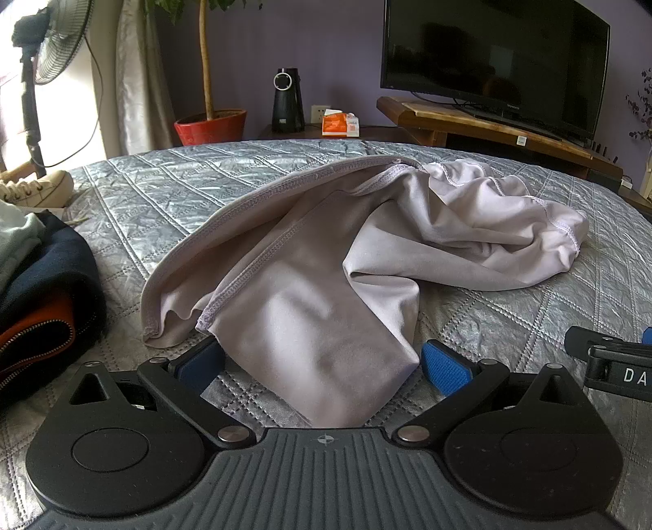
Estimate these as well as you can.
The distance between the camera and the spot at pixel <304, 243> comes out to 14.8 cm.
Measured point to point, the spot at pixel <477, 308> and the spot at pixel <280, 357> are 13.6 cm apart.
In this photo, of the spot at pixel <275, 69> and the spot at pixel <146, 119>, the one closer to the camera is the spot at pixel <146, 119>.
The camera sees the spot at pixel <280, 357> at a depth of 11.9 cm.
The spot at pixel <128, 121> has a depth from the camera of 62.7 cm.
